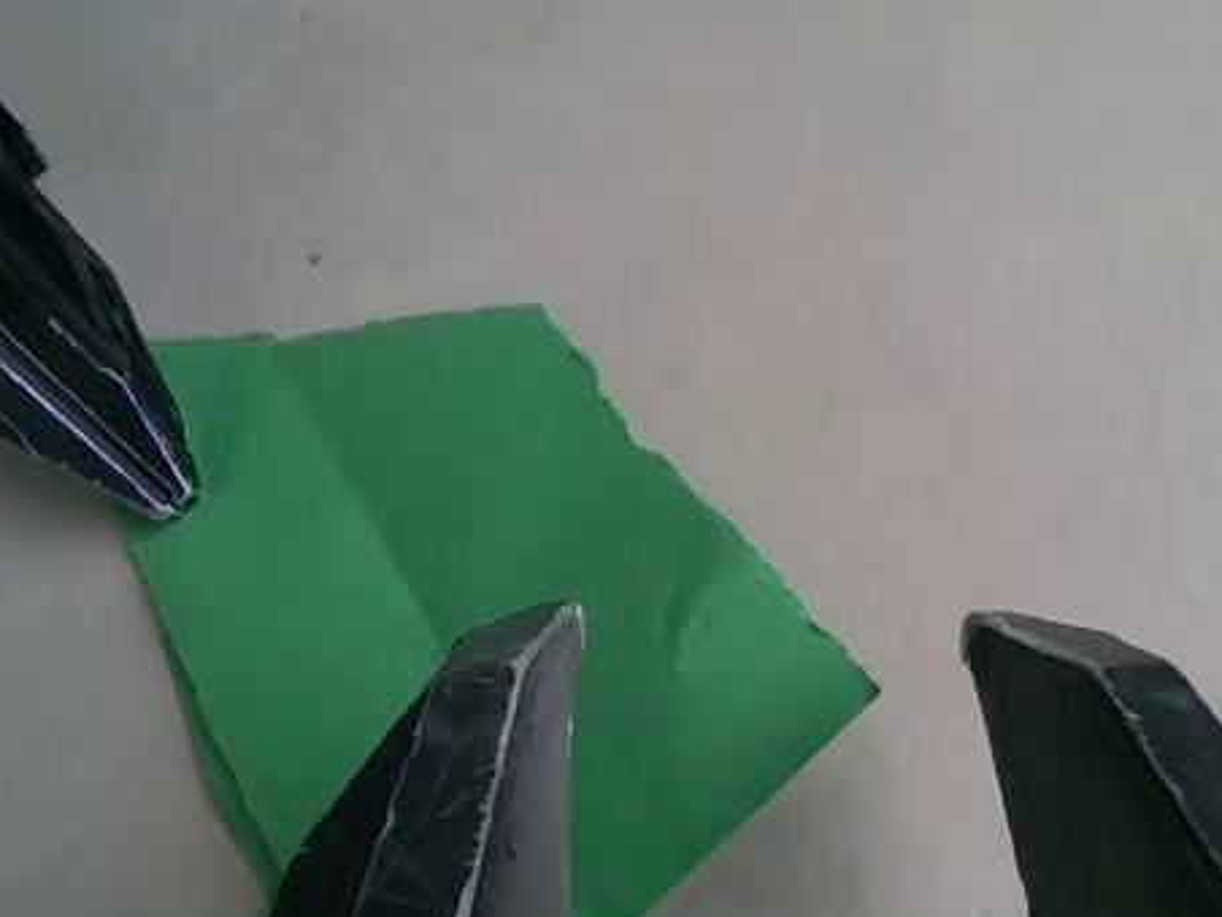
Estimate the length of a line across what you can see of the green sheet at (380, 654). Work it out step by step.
True span ≈ 7.4 cm
Opposite edges: (219, 798), (627, 436)
Span in pixels = √((627 - 219)² + (798 - 436)²) = 545 px
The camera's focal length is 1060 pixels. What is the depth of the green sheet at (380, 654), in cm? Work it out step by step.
Distance from the camera = focal length · true span / span in pixels = 1060 · 7.4 / 545 = 14.4 cm
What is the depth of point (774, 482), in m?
0.14
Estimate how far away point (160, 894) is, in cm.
13.9
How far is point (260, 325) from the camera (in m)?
0.17
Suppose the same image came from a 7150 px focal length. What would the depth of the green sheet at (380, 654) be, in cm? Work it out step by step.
Distance from the camera = focal length · true span / span in pixels = 7150 · 7.4 / 545 = 97.1 cm
